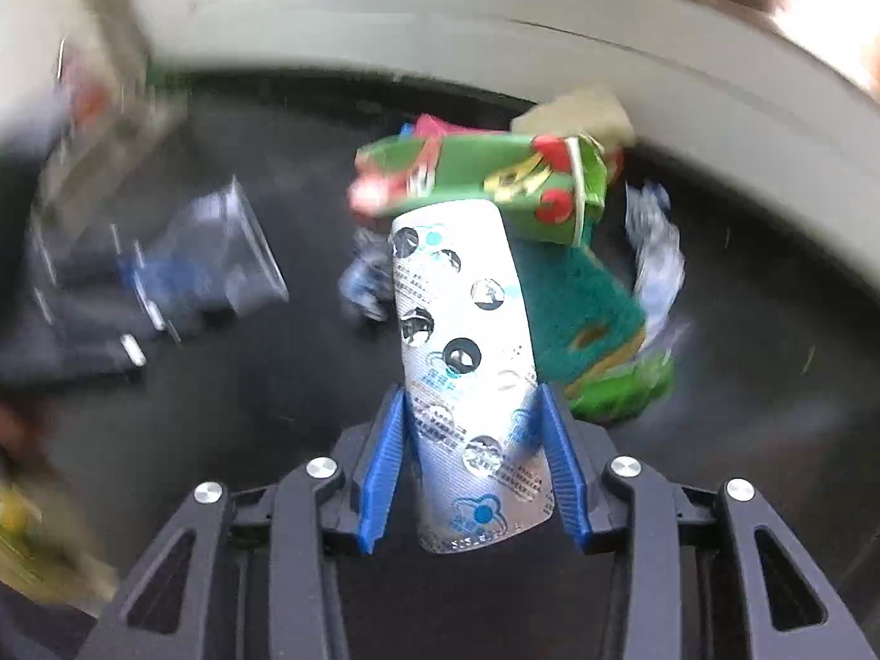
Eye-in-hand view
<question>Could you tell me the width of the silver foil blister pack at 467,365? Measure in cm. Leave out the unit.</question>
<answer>4.1</answer>
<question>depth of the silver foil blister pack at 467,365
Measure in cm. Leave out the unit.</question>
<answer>11.7</answer>
